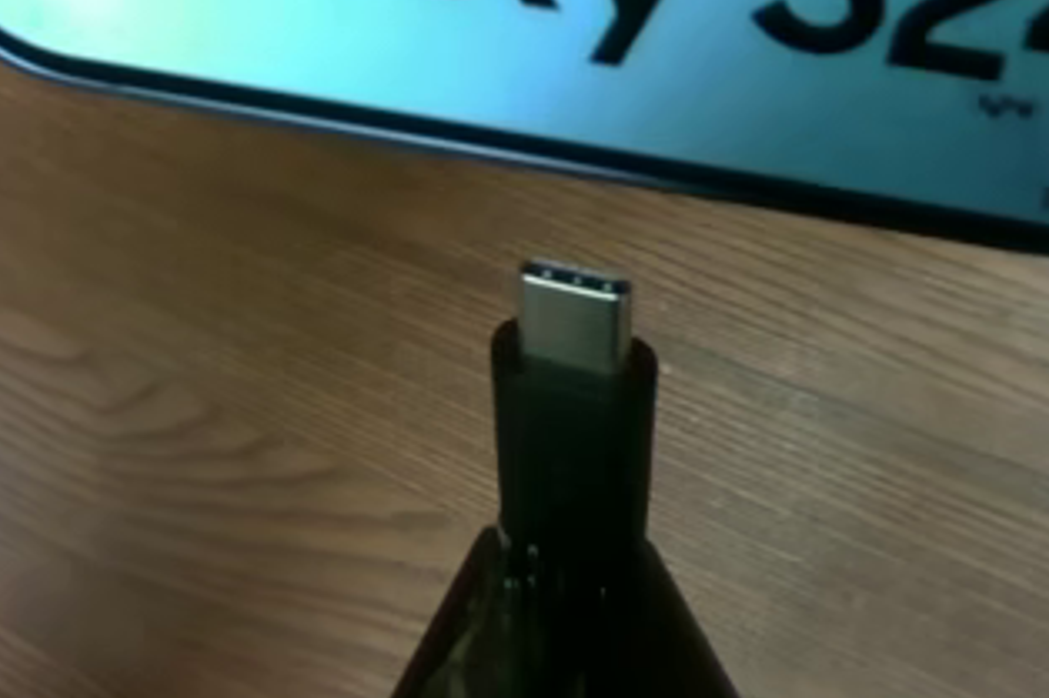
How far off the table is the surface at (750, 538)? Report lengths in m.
About 0.000 meters.

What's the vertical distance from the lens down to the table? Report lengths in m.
About 0.378 meters.

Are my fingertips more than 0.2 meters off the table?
Yes.

